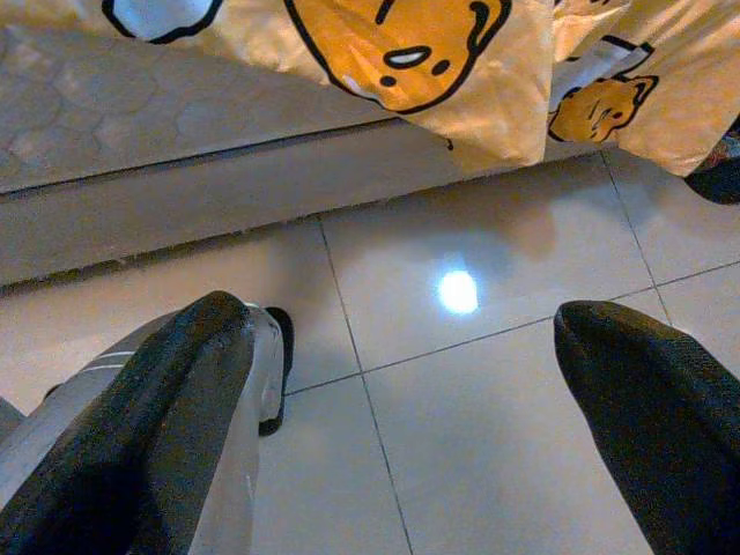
depth at the spot at pixel (527, 69) (cm) ... 29.8
nearer to lens (the spot at pixel (671, 234) / the spot at pixel (682, 495)) ... spot at pixel (682, 495)
est. distance the spot at pixel (527, 69) to the spot at pixel (405, 393) (cm) ... 50.2
estimated 3D distance, the spot at pixel (716, 372) to the spot at pixel (637, 422) (cm) ... 1.5
distant one of the spot at pixel (637, 422), the spot at pixel (405, 393) ... spot at pixel (405, 393)
